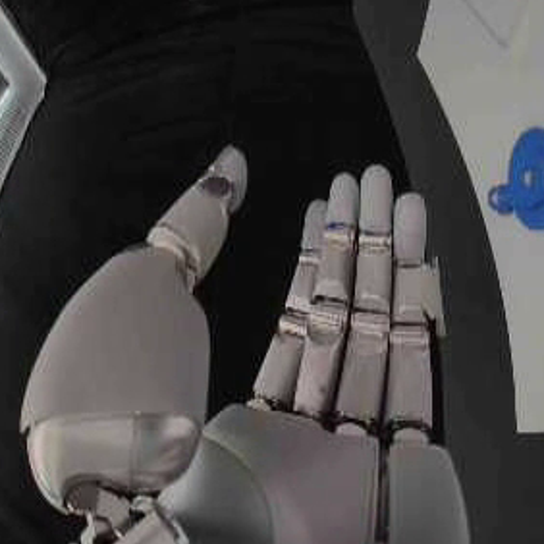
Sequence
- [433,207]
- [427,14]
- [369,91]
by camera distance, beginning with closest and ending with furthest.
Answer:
1. [427,14]
2. [433,207]
3. [369,91]

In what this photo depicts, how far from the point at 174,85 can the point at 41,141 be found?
842 millimetres

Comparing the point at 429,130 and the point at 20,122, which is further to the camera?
the point at 20,122

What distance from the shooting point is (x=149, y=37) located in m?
1.00

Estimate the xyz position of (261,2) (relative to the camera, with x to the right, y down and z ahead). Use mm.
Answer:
(-19, -928, 908)

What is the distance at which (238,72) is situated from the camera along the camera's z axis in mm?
850

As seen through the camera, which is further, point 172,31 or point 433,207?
point 172,31

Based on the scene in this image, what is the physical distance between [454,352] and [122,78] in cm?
139.4

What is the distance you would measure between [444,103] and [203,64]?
0.93 metres

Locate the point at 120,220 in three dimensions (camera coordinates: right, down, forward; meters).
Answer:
(-0.504, -0.136, 0.780)

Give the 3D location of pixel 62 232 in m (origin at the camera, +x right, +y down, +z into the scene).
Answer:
(-0.809, -0.118, 0.813)

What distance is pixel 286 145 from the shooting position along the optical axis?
0.75 meters

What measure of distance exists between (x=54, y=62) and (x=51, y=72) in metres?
0.06

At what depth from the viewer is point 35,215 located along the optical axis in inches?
34.10

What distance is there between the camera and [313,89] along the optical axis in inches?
30.90

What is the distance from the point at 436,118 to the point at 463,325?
222mm

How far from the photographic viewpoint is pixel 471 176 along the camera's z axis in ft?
0.80

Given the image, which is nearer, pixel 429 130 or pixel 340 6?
pixel 429 130

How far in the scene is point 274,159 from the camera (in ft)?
2.44

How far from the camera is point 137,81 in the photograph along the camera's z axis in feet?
3.06

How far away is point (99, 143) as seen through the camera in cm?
88.7

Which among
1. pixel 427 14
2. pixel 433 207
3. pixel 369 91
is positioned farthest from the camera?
pixel 369 91

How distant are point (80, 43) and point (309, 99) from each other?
4.466 ft
